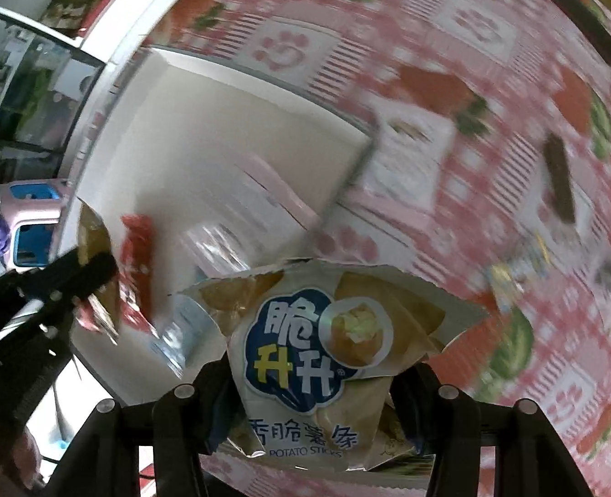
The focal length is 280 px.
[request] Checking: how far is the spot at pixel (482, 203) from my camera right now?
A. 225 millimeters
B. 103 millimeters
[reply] A.
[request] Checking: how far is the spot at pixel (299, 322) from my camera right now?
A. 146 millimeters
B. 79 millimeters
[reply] B.
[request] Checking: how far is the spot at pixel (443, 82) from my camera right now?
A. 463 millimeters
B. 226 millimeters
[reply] B.
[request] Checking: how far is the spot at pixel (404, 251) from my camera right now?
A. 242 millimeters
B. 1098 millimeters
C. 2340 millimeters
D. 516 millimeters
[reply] A.
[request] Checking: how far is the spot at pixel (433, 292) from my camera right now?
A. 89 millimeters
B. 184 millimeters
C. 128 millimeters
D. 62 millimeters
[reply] A.
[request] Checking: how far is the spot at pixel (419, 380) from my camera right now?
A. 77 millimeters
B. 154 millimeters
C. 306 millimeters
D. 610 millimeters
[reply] A.
